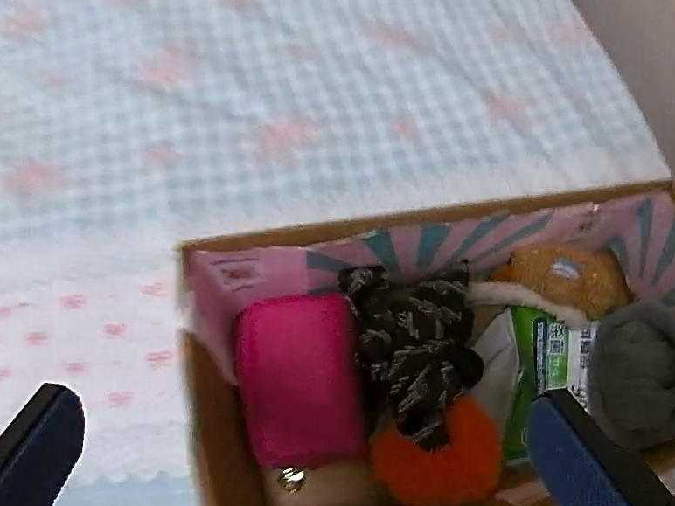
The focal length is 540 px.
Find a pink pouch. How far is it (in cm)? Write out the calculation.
Pixel: (299, 378)
Edges: (287, 296), (308, 467)
Apparent size = √((308 - 287)² + (467 - 296)²) = 172 px
Physical size ≈ 9.5 cm
Depth = focal length × physical size / apparent size = 540 × 9.5 / 172 = 29.8 cm
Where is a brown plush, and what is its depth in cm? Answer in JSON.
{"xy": [561, 273], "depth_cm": 30.1}
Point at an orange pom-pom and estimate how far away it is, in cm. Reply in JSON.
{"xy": [439, 461], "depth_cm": 26.0}
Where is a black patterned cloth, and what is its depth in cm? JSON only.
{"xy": [417, 348], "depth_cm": 28.1}
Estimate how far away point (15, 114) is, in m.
0.41
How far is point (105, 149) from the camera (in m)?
0.40
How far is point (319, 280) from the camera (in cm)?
30.8
